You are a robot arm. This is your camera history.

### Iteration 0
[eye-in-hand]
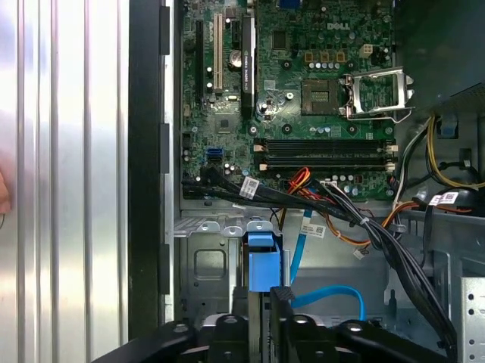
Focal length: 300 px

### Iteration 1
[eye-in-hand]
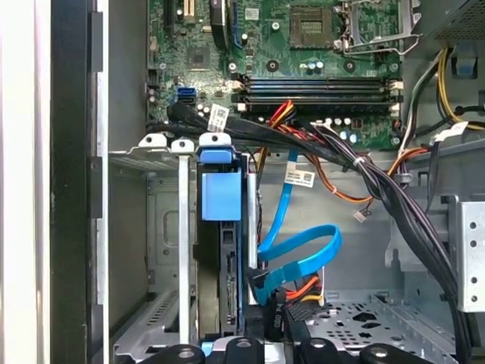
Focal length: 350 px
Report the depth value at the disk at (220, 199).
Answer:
0.191 m
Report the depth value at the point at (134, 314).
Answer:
0.261 m
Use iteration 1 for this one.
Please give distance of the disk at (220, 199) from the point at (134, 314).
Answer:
0.134 m
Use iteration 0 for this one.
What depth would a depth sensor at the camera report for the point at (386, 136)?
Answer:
0.344 m
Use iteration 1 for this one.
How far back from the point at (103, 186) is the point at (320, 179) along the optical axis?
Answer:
0.134 m
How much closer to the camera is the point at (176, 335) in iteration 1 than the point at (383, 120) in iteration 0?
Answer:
0.128 m
